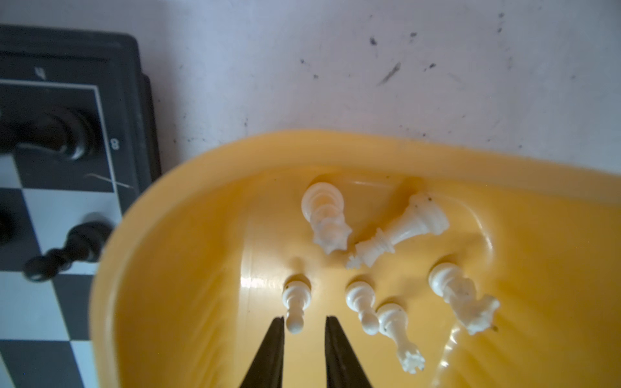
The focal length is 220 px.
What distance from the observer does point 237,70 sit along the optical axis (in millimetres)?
92

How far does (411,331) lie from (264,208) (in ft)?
0.361

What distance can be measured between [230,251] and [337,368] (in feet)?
0.217

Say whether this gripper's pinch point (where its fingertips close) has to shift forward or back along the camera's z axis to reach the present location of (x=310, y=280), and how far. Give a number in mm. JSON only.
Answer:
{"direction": "forward", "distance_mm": 22}

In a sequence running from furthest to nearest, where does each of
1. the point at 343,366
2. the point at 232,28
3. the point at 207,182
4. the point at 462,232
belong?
1. the point at 462,232
2. the point at 232,28
3. the point at 343,366
4. the point at 207,182

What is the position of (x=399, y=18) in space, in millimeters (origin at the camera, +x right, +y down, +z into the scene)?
(39, -71, 88)

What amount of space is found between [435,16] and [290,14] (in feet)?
0.193

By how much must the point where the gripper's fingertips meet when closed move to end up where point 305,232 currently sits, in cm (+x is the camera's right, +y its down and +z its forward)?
(0.1, -3.7, 1.4)

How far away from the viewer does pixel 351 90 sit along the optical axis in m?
0.095

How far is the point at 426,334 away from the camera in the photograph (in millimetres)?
129

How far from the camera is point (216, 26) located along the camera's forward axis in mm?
88

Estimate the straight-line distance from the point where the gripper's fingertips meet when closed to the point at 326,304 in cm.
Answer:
3.0

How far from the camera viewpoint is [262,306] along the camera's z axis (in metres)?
0.121

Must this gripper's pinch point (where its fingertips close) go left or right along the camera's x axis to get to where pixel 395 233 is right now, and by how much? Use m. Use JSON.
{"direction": "right", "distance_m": 0.043}

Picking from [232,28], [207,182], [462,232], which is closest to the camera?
[207,182]

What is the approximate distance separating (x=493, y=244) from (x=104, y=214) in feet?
0.590

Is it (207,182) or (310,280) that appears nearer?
(207,182)

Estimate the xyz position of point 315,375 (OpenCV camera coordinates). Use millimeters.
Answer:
(7, 100, 137)

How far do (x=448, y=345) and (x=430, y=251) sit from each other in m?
0.063

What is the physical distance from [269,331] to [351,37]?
4.54 inches

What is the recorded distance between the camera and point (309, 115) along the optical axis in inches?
3.85

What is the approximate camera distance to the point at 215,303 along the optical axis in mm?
105

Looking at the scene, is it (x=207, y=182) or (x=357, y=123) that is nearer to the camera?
(x=207, y=182)

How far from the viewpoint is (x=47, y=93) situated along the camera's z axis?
75 millimetres

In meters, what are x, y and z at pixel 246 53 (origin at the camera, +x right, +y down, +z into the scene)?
(-0.024, -0.059, 0.091)

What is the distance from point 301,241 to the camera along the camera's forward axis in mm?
110

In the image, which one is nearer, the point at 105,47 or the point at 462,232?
the point at 105,47
